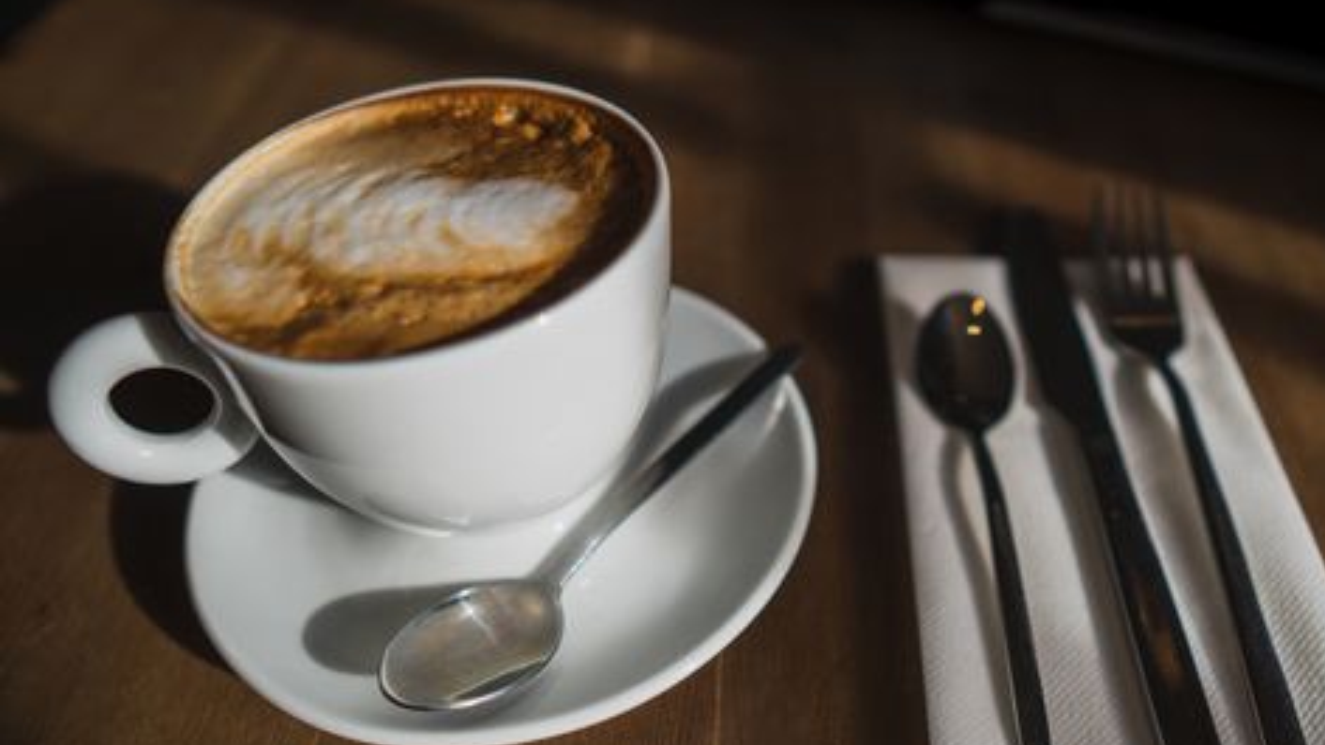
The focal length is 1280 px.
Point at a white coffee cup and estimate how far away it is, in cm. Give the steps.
Pixel: (406, 406)
Edges: (57, 428), (659, 361)
Size in the image = √((659 - 57)² + (428 - 361)²) = 606 px
Actual size ≈ 13.4 cm
Distance = focal length · actual size / size in the image = 1280 · 13.4 / 606 = 28.3 cm
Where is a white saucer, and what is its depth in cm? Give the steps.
Pixel: (614, 611)
Edges: (215, 645), (811, 499)
Size in the image = √((811 - 215)² + (645 - 499)²) = 614 px
Actual size ≈ 14.8 cm
Distance = focal length · actual size / size in the image = 1280 · 14.8 / 614 = 30.9 cm
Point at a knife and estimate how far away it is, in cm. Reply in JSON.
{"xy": [1126, 538], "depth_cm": 31.5}
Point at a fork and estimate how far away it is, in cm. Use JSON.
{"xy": [1154, 341], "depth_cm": 37.2}
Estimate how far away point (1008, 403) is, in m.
0.353
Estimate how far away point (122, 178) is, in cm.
44.9
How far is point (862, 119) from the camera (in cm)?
49.0
